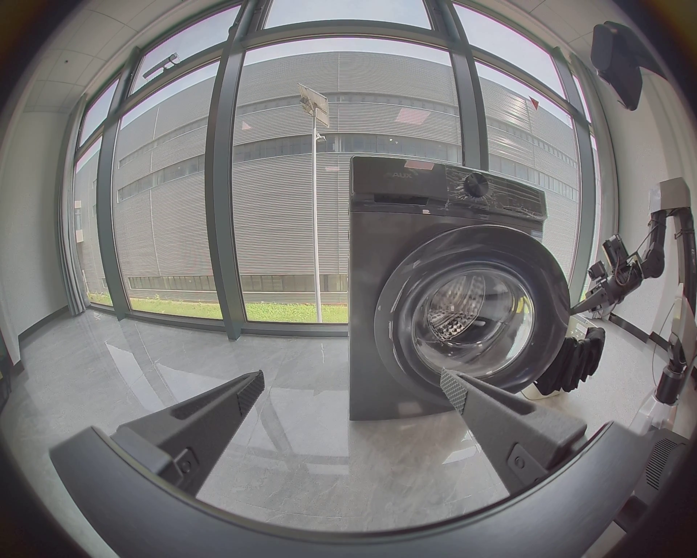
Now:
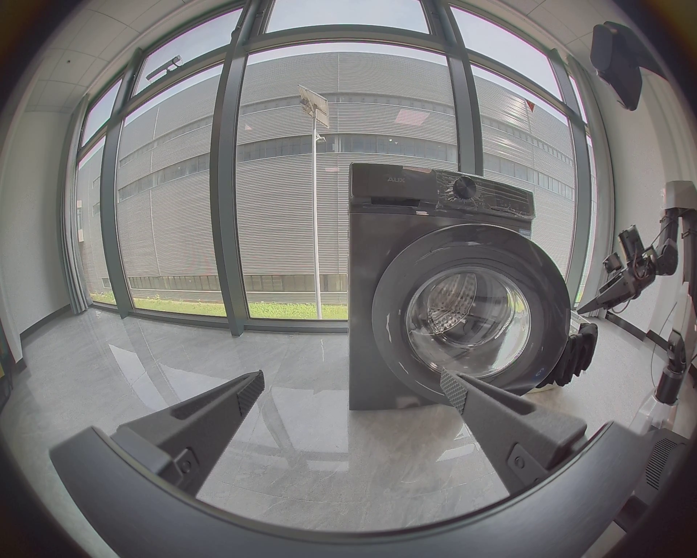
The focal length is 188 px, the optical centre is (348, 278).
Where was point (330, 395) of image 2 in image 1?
[330, 402]
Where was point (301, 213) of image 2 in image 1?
[300, 213]
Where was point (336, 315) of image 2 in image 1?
[336, 316]
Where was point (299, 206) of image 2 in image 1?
[298, 206]
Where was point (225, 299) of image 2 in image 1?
[221, 302]
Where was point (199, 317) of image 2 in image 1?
[196, 319]
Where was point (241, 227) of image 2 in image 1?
[240, 227]
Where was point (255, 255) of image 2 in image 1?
[255, 255]
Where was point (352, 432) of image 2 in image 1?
[353, 442]
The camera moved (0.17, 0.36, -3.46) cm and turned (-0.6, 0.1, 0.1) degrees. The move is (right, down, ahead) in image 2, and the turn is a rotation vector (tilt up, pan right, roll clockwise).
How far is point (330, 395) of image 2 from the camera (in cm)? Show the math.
In image 1: (330, 402)
Lens distortion: too large to triangulate
Estimated depth ~ 72.5 cm
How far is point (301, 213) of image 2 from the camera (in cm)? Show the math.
In image 1: (300, 213)
Lens distortion: small
Without the rotation = (300, 213) rotated by (0.6, -0.1, -0.1) degrees = (299, 211)
Parallax in x = 299 - 301 = -2 px, too small to triangulate
Estimated depth ~ 105.6 cm
